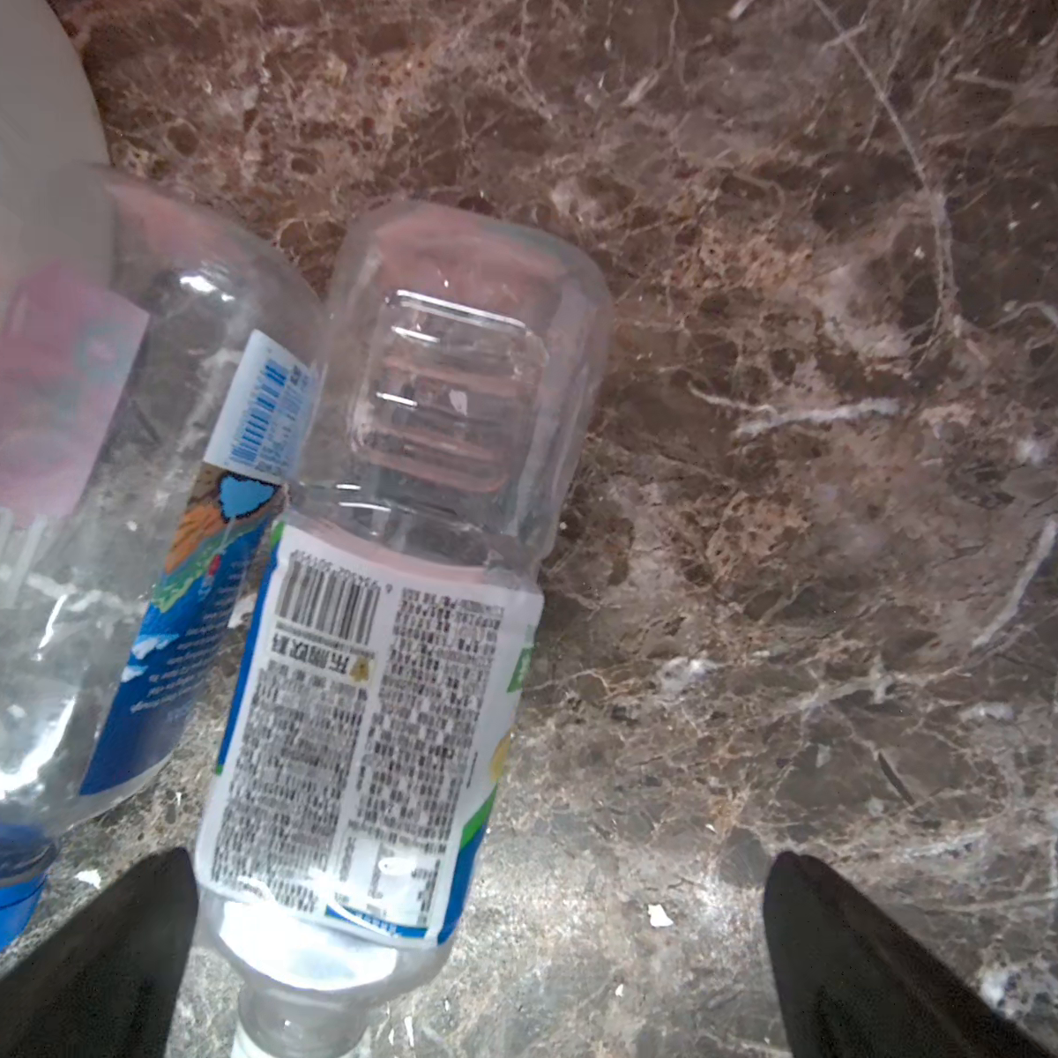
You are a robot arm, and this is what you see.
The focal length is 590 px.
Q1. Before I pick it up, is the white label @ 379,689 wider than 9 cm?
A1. no

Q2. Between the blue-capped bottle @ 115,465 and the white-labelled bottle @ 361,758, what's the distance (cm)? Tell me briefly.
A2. Around 8 cm.

